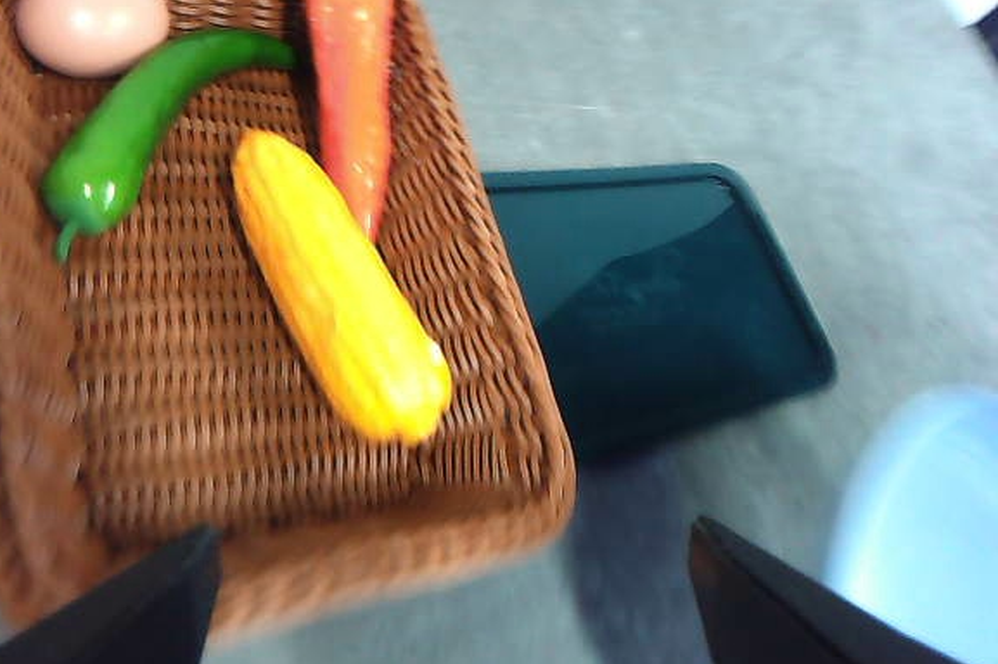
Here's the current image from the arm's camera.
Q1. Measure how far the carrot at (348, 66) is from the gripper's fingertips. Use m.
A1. Close to 0.271 meters.

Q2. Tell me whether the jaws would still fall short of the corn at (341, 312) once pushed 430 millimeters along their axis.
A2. no

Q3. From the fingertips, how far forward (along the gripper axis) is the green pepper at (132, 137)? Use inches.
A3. That'd be 8.1 inches.

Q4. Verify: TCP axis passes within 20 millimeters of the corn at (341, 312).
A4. no

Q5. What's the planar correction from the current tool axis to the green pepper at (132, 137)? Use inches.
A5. The alignment correction needed for the green pepper at (132, 137) in the gripper's own frame is 4.9 inches left and 1.7 inches up.

